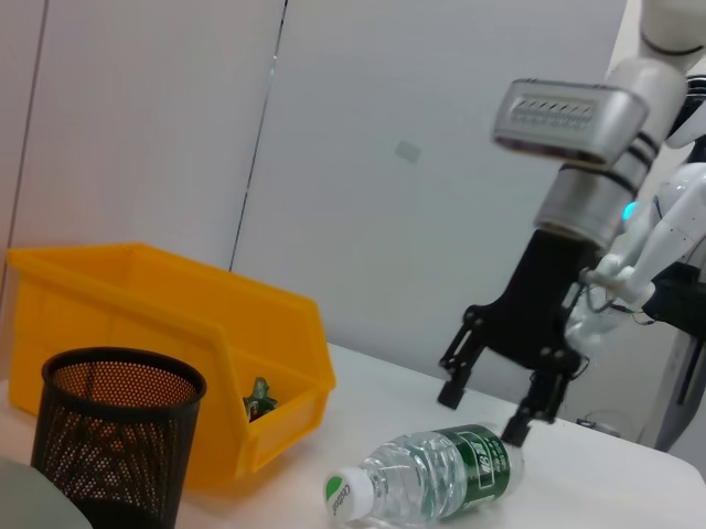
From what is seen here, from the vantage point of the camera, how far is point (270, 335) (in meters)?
0.56

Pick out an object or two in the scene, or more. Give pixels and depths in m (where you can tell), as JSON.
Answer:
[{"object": "black mesh pen holder", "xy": [109, 440]}, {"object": "yellow bin", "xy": [166, 320], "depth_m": 0.437}]

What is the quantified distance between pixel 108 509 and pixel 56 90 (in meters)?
0.34

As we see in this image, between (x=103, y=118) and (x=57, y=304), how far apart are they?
0.633 ft

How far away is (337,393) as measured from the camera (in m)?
0.70

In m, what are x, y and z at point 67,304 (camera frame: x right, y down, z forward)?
(-0.193, 0.026, 0.472)

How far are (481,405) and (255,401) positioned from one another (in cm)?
33.6

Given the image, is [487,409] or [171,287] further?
[487,409]

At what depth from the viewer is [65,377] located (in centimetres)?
37.2

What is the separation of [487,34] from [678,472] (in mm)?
536

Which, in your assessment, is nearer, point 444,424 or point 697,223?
point 444,424

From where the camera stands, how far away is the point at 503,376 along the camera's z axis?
86.7 centimetres

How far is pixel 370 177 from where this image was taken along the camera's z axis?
870mm

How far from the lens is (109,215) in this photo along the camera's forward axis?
0.64m

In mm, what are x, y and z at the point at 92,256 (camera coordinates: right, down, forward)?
(-208, -9, 556)

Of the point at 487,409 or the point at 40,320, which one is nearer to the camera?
the point at 40,320

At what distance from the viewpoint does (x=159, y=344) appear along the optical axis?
445mm

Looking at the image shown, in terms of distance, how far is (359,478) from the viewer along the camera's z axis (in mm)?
405
